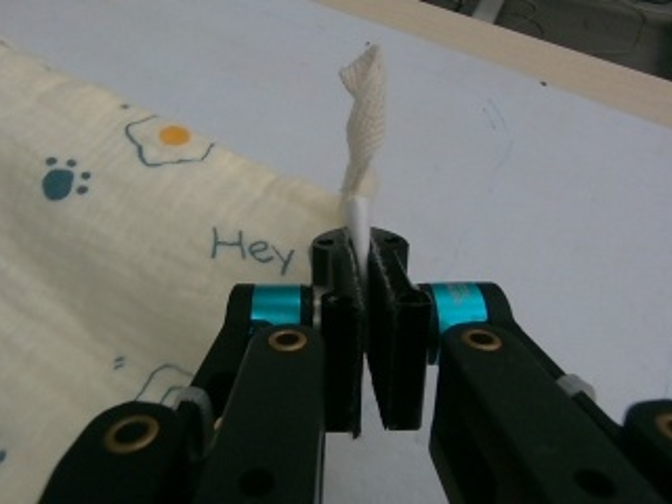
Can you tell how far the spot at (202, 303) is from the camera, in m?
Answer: ~0.139 m
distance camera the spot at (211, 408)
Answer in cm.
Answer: ~6.6 cm
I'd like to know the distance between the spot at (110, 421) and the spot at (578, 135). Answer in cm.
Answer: ~21.2 cm
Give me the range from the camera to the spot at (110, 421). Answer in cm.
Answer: ~5.5 cm
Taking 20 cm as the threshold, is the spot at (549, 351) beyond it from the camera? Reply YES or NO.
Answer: NO
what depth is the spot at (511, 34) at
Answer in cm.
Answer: ~27.1 cm
